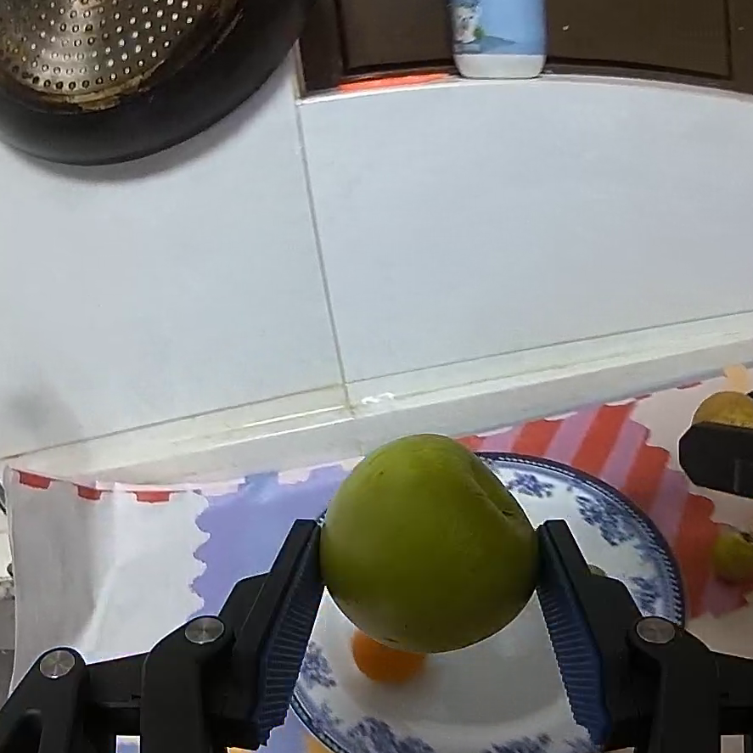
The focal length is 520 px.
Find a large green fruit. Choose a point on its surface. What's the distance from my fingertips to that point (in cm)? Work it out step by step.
Where the fingertips would meet: pixel (427, 534), depth ~ 13.1 cm
Large green fruit: pixel (427, 547), depth ~ 9.7 cm
Forward = object depth - fingertip depth = 9.7 - 13.1 = -3.4 cm
Right of the fingertips ~ 0.0 cm
Down from the fingertips ~ -0.6 cm
Distance = sqrt(forward**2 + right**2 + down**2) = sqrt((-3.4)**2 + 0.0**2 + (-0.6)**2) = 3.5 cm
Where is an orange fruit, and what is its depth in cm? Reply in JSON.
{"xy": [380, 662], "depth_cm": 21.4}
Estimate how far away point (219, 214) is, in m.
0.269
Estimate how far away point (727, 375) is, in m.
0.394
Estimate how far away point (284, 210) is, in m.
0.279
